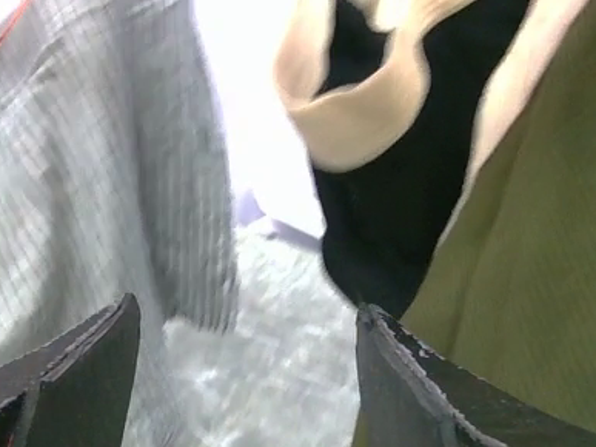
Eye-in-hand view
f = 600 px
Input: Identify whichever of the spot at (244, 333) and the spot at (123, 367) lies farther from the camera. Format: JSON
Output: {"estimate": "spot at (244, 333)"}
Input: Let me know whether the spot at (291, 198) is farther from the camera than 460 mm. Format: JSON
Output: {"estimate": true}
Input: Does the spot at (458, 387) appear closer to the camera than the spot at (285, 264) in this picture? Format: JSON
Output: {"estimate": true}
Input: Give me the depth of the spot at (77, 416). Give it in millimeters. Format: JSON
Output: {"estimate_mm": 101}
